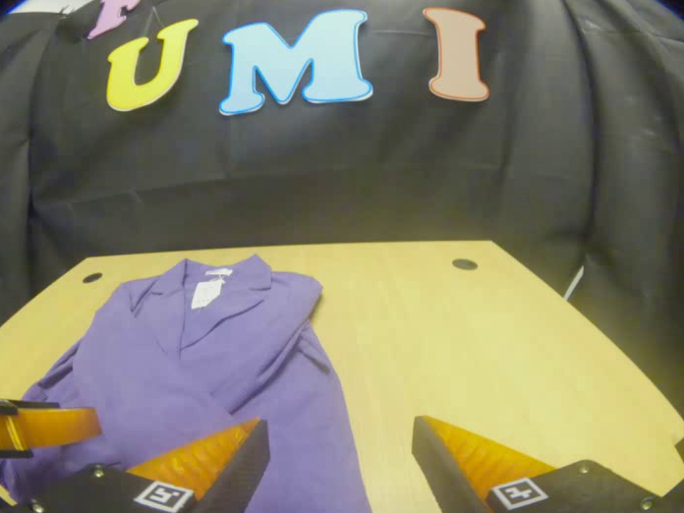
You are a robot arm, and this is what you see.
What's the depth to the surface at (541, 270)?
Approximately 699 mm
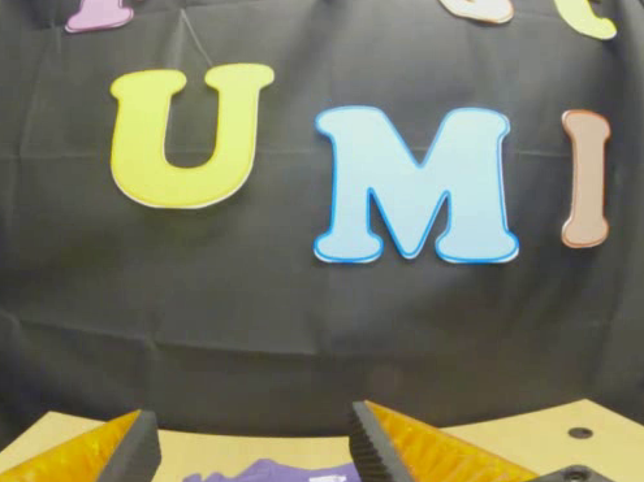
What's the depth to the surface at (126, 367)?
Approximately 749 mm
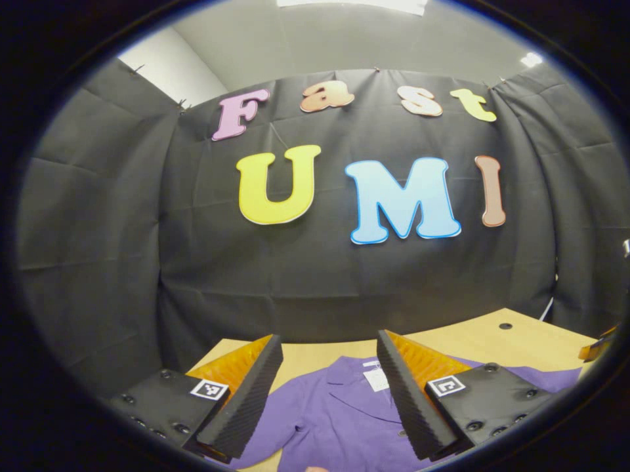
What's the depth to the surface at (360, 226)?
Approximately 710 mm
